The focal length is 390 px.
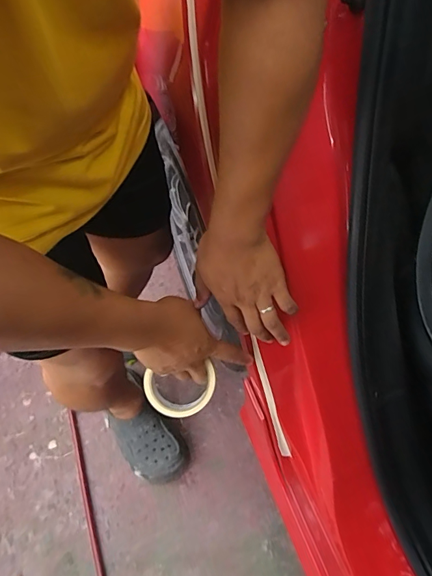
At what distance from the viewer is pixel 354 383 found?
55.8 centimetres

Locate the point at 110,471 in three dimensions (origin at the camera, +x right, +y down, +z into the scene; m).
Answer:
(-0.233, 0.409, 1.004)

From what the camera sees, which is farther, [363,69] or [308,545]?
[308,545]

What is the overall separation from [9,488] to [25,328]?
2.772 ft

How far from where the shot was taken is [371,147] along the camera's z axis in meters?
0.41

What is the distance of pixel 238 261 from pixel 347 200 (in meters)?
0.16

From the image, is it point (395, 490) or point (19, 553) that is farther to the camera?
point (19, 553)

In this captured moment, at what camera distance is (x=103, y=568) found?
2.999ft

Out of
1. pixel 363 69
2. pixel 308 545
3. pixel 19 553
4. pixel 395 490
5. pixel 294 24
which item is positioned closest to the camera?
pixel 294 24

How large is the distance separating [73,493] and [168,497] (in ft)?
0.69

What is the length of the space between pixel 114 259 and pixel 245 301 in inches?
12.37

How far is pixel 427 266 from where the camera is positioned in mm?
553

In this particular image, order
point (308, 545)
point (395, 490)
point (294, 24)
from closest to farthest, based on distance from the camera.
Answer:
point (294, 24) → point (395, 490) → point (308, 545)

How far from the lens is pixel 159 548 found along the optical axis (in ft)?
3.01

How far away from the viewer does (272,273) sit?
45.7 cm

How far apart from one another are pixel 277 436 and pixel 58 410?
0.63m

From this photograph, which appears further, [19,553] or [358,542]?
[19,553]

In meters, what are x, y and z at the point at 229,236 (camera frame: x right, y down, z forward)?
(0.016, -0.058, 0.422)

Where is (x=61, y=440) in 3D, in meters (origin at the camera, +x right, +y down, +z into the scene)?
(-0.355, 0.348, 1.038)

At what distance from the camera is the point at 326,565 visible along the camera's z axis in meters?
0.66

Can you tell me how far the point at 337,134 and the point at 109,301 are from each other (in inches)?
12.65

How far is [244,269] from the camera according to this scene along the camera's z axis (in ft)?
1.47

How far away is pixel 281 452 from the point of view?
27.37 inches
